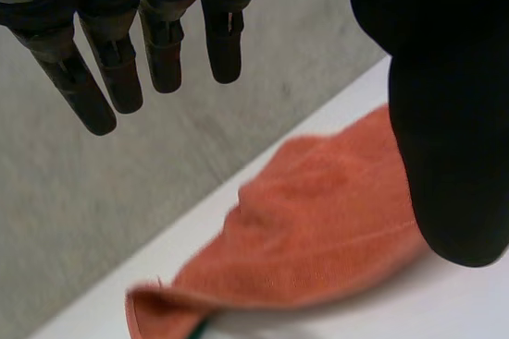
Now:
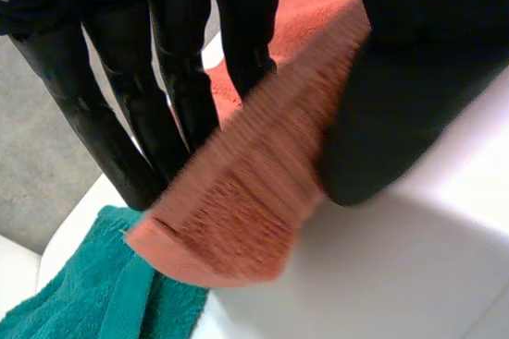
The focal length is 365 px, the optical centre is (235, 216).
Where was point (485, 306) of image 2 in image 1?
out of view
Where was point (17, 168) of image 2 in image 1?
out of view
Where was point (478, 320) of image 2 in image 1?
out of view
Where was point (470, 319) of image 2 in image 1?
out of view
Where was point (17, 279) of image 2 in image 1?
out of view
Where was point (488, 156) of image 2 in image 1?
out of view
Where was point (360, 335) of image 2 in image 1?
out of view
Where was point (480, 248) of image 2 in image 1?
out of view
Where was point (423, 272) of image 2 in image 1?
out of view
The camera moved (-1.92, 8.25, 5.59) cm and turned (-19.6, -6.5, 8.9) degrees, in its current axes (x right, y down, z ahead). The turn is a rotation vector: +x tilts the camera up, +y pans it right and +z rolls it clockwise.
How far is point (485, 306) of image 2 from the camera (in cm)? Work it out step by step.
In image 1: out of view, so can't triangulate
Depth by eye: about 11.2 cm
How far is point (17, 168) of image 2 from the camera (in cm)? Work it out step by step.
In image 1: out of view, so can't triangulate
Depth by eye: about 53.0 cm
